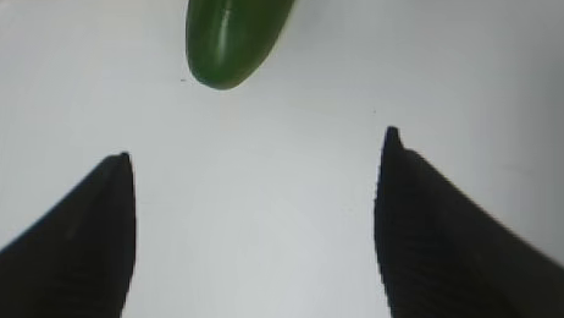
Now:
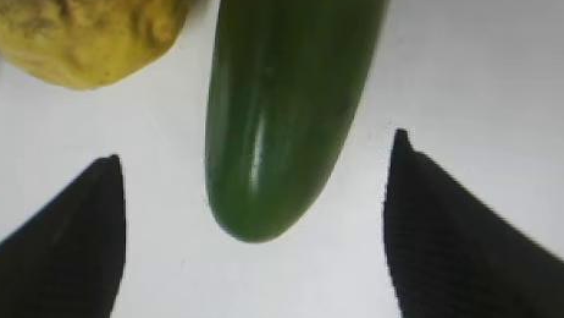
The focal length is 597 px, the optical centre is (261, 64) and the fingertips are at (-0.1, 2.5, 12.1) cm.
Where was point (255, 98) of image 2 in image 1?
out of view
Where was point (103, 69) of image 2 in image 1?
out of view
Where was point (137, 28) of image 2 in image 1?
out of view
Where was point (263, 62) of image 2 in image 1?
out of view
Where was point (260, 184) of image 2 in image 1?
[228, 37]
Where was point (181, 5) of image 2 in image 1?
out of view
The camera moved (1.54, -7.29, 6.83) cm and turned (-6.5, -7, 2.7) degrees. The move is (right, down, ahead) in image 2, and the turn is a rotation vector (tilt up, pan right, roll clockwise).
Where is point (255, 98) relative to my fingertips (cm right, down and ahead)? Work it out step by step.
In image 1: out of view, so can't triangulate
Depth by eye ≈ 16.3 cm
Right of the camera = (x − centre x) × depth / focal length = (255 − 261) × 16.3 / 597 = -0.2 cm
Down from the camera = (y − centre y) × depth / focal length = (98 − 64) × 16.3 / 597 = 0.9 cm
From the fingertips = (right, down, depth) − fingertips = (-0.2, 0.9, 16.3) − (-0.1, 2.5, 12.1) = (-0.1, -1.6, 4.2) cm
Would the fingertips close on that exact spot? no
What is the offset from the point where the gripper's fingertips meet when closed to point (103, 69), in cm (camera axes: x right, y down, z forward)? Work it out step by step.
In image 1: out of view, so can't triangulate
Depth by eye ≈ 17.3 cm
Right of the camera = (x − centre x) × depth / focal length = (103 − 261) × 17.3 / 597 = -4.6 cm
Down from the camera = (y − centre y) × depth / focal length = (69 − 64) × 17.3 / 597 = 0.1 cm
From the fingertips = (right, down, depth) − fingertips = (-4.6, 0.1, 17.3) − (-0.1, 2.5, 12.1) = (-4.5, -2.4, 5.2) cm
Would the fingertips close on that exact spot? no
